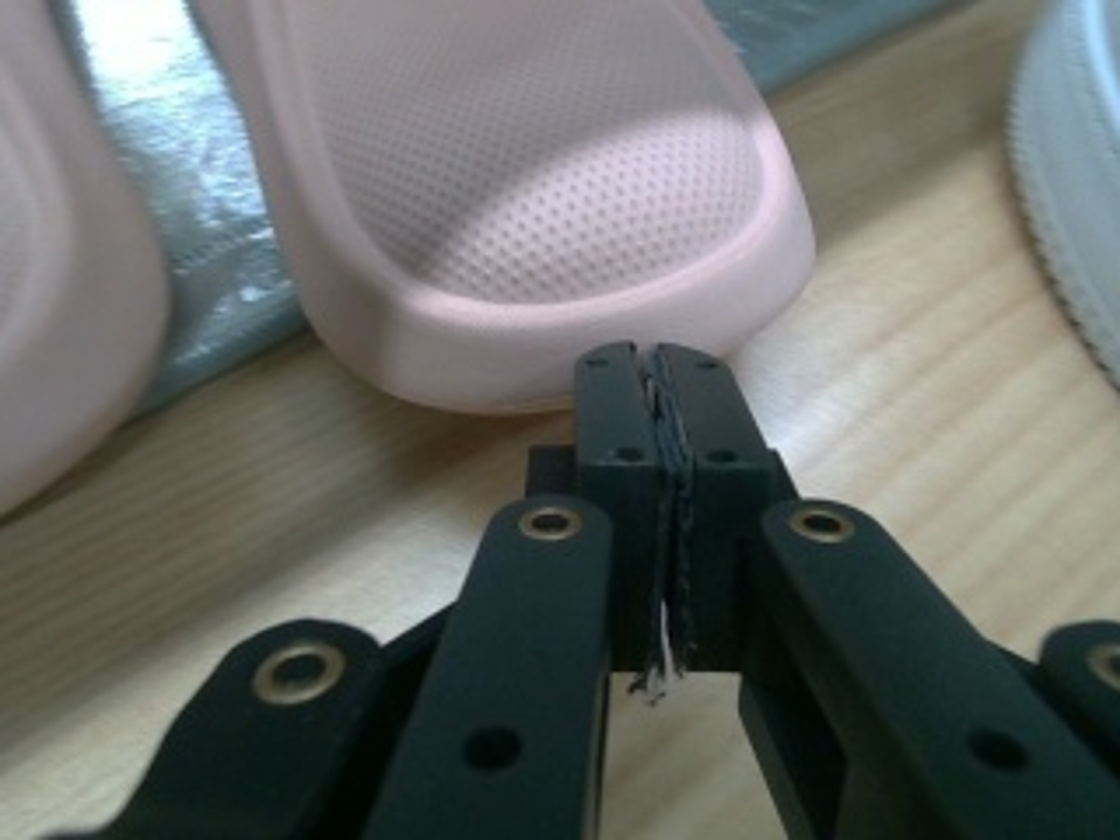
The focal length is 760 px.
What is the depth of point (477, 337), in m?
0.109
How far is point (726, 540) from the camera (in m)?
0.081
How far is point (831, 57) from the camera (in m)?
0.195
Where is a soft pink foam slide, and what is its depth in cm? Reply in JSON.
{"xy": [530, 176], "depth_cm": 11.5}
